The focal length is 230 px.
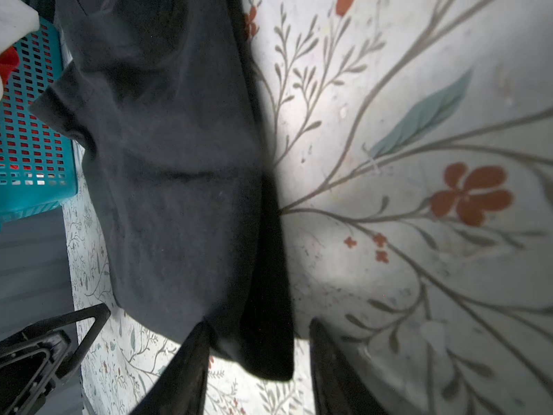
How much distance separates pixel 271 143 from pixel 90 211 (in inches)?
14.06

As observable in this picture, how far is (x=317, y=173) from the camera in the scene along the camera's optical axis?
90mm

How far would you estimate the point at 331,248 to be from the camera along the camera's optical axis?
90 mm

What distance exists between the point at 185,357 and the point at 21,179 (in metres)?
0.423

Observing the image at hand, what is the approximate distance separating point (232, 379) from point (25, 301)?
0.652 meters

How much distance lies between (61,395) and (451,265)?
84.3 cm

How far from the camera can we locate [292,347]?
103 millimetres

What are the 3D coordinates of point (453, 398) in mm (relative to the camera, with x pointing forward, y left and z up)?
(71, -50, -50)

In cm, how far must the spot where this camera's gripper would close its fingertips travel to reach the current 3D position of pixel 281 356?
1.6

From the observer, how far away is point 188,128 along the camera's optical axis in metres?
0.101

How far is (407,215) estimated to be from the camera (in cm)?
7.3

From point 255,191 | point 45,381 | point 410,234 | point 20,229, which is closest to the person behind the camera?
point 410,234

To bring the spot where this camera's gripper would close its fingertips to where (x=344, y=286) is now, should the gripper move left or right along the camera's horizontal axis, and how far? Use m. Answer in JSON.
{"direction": "right", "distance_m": 0.032}

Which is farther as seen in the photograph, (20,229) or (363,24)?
(20,229)

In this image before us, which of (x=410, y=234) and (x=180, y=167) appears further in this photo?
(x=180, y=167)

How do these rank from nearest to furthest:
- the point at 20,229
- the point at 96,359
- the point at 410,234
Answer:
the point at 410,234, the point at 96,359, the point at 20,229

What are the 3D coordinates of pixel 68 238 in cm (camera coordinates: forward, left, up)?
(47.0, 44.6, -6.2)

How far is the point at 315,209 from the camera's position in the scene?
0.303 ft

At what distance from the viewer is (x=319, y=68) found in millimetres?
86

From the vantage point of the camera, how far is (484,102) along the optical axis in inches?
2.37

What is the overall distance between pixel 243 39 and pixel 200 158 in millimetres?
56

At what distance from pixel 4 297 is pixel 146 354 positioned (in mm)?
515

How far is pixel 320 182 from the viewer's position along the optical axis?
9.0cm

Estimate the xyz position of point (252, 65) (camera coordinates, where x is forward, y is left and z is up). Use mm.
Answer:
(104, 11, 61)

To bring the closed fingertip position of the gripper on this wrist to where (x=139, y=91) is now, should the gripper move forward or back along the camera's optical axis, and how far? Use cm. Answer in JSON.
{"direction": "forward", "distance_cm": 1.8}

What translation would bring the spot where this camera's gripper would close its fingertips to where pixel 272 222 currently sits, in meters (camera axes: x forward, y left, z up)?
(0.010, -0.006, 0.042)
